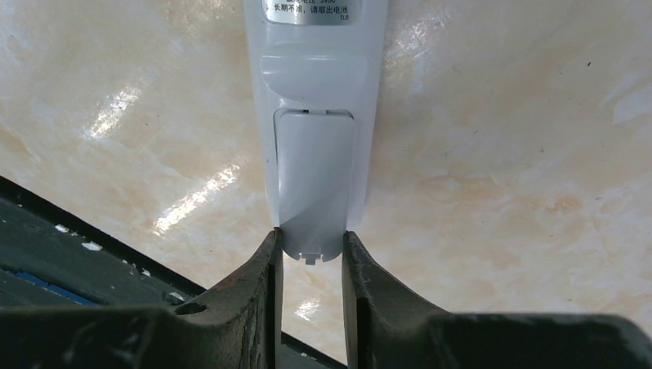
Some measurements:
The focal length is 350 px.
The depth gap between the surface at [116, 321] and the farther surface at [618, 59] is 9 cm.
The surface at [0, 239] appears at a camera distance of 20 cm.
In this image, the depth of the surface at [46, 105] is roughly 15 cm.
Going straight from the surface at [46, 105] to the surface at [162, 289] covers 14 cm.
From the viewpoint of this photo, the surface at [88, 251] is 21 cm away.
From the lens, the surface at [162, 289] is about 23 cm away.
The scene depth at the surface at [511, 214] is 18 cm.
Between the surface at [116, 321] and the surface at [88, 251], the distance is 21 cm.
